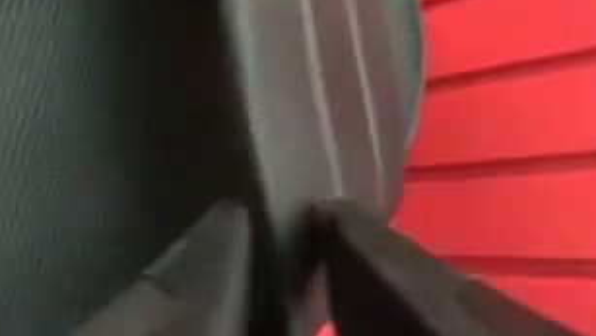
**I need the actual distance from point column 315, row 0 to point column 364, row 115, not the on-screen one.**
2.8 cm

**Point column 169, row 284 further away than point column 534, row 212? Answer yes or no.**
No

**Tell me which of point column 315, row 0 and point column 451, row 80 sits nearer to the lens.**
Point column 315, row 0

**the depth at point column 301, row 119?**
12.0 cm

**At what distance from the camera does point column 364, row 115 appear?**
14.1 cm

